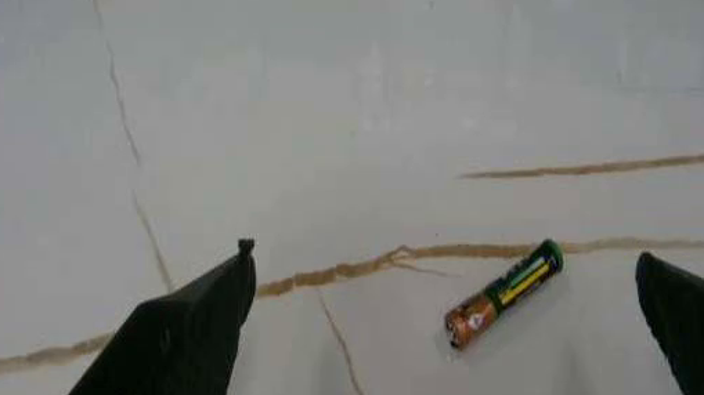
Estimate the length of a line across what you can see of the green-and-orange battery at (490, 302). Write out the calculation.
True size ≈ 4.4 cm
Endpoints: (450, 335), (560, 247)
Size in pixels = sqrt((560 - 450)^2 + (335 - 247)^2) = 141 px
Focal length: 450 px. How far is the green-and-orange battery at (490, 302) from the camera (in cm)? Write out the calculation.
Distance = focal length * true size / size in pixels = 450 * 4.4 / 141 = 14.0 cm
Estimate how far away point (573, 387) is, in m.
0.130
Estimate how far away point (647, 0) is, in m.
0.224
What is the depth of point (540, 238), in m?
0.156
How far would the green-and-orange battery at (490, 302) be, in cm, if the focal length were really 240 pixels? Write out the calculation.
Distance = focal length * true size / size in pixels = 240 * 4.4 / 141 = 7.5 cm
